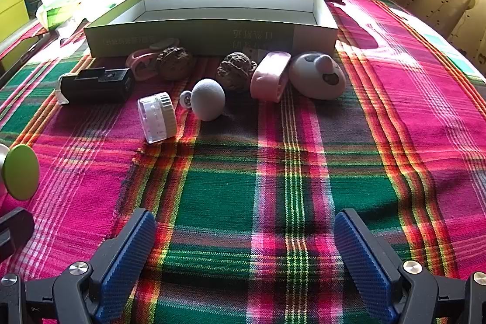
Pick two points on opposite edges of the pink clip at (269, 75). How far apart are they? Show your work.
True size: about 2.5 cm
Opposite edges: (254, 70), (288, 81)
Size in pixels = sqrt((288 - 254)^2 + (81 - 70)^2) = 36 px
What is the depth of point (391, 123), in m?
0.170
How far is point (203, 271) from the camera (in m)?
0.102
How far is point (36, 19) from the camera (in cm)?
44.6
